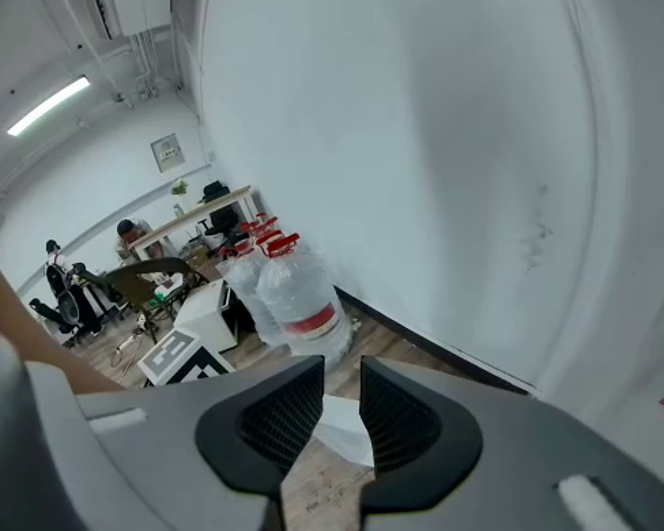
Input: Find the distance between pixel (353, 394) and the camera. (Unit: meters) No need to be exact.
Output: About 0.63 meters
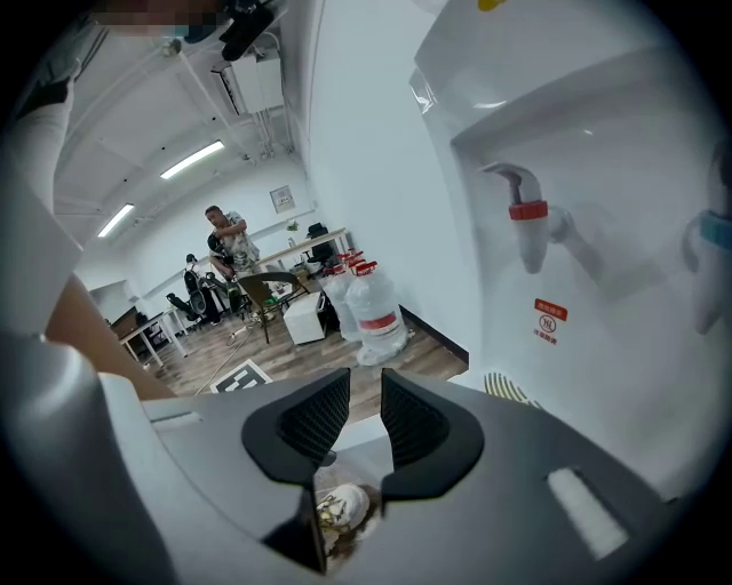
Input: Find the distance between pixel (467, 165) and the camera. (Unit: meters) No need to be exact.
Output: About 0.12 meters
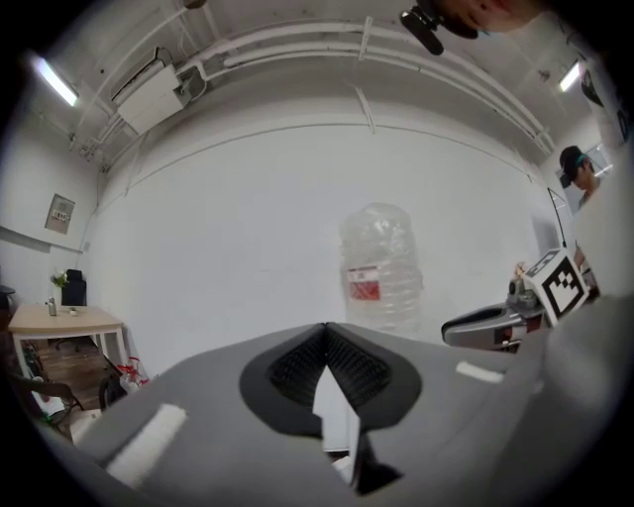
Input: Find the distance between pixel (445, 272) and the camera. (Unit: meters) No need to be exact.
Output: About 0.63 meters
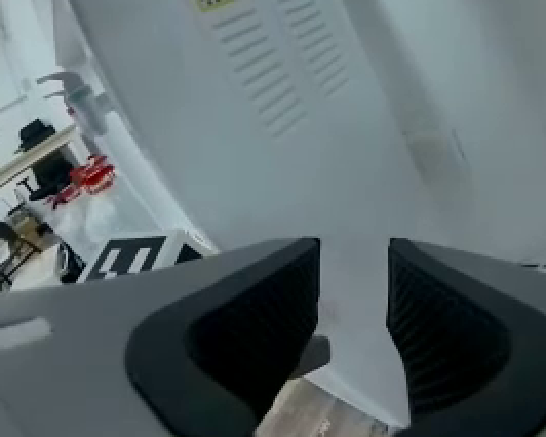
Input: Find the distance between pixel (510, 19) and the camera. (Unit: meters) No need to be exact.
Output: About 0.22 meters
